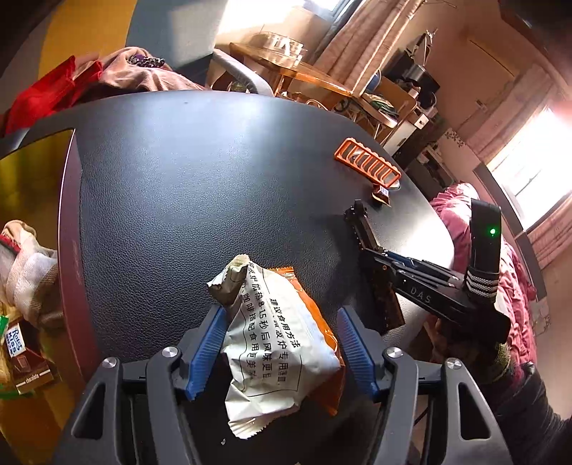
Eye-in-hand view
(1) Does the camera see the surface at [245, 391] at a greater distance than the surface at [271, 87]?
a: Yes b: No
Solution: b: No
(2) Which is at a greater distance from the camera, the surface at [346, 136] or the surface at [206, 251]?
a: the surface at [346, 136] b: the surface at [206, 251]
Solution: a: the surface at [346, 136]
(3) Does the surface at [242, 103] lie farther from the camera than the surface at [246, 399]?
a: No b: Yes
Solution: b: Yes
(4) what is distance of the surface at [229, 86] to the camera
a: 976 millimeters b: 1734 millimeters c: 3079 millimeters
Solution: a: 976 millimeters
